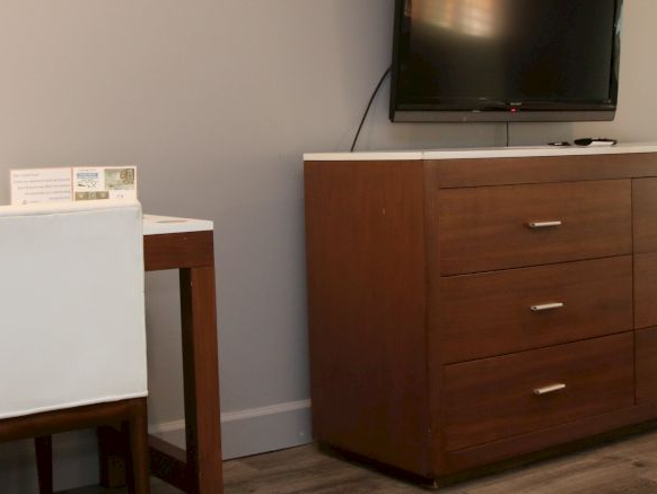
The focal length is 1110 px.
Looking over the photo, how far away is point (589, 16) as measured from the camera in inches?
147

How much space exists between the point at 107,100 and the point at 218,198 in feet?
1.43

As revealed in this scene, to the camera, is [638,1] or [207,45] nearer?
[207,45]

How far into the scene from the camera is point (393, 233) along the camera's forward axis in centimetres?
293

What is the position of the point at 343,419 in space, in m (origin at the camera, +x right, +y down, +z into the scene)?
(0.05, 0.49, 3.21)

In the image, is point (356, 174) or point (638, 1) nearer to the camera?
point (356, 174)

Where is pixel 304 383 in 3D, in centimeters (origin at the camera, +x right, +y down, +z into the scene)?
(-7, 41, 344)

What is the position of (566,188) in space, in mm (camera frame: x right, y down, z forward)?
(675, -166, 3110)

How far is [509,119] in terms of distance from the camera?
3.73m

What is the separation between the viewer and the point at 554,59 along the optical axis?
3656 millimetres

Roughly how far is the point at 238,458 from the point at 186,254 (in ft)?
3.22

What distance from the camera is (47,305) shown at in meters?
2.20

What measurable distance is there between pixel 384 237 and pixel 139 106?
766 mm

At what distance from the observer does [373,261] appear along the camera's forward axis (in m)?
3.02

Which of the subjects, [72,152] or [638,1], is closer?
[72,152]

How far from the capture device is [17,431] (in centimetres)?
221

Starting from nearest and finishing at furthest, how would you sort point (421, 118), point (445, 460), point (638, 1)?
point (445, 460)
point (421, 118)
point (638, 1)

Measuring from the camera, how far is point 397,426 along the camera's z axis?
2.99 metres

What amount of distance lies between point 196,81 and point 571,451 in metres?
1.51

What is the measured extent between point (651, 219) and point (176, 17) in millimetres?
1550

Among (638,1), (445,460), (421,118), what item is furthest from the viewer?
(638,1)

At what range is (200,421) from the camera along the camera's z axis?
2.52m

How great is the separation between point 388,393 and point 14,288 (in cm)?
120
